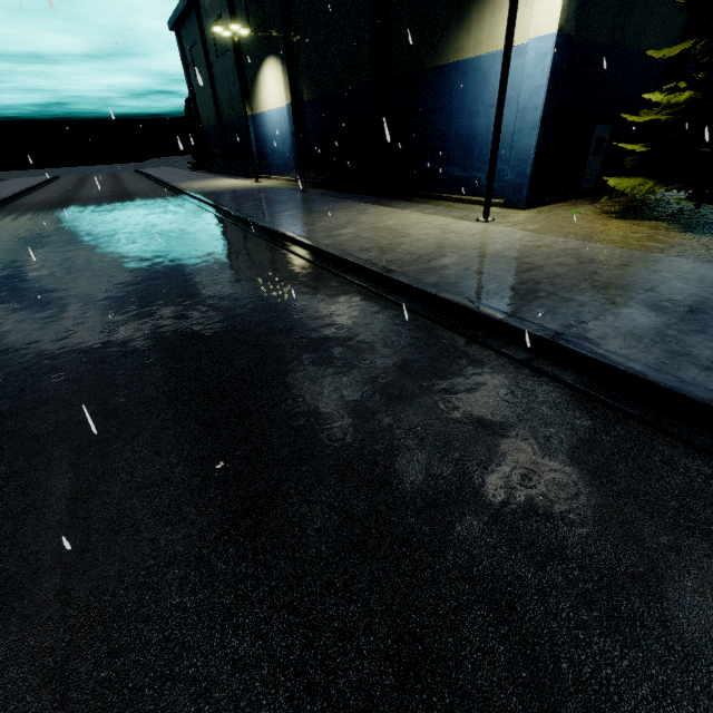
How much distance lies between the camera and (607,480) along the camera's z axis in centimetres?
317

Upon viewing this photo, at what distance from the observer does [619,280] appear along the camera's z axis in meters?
6.58

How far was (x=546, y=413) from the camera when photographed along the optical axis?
396 cm

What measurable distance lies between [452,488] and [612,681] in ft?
4.78

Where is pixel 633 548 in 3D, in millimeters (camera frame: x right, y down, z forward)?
(2055, 1427, 2646)

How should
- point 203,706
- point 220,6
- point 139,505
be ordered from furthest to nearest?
point 220,6
point 139,505
point 203,706

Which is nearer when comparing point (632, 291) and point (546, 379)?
point (546, 379)

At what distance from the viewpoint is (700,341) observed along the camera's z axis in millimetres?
4602

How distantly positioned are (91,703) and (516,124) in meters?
16.9

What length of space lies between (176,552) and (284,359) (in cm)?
288

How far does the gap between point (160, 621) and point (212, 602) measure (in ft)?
1.07

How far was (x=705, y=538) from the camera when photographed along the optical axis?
2.69 metres

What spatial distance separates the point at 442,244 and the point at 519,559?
8.14 meters

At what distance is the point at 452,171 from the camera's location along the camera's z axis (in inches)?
653

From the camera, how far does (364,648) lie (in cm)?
220

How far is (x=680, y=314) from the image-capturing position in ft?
17.3

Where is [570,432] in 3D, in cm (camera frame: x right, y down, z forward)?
(222, 79, 369)

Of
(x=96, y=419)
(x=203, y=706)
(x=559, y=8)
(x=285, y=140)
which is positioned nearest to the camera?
(x=203, y=706)

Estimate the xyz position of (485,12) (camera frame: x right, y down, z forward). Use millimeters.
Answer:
(4766, -12729, 13203)

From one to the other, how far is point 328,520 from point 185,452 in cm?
175

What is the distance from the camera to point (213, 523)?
300 cm

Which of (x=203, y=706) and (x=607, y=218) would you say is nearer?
(x=203, y=706)

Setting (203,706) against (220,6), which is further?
(220,6)
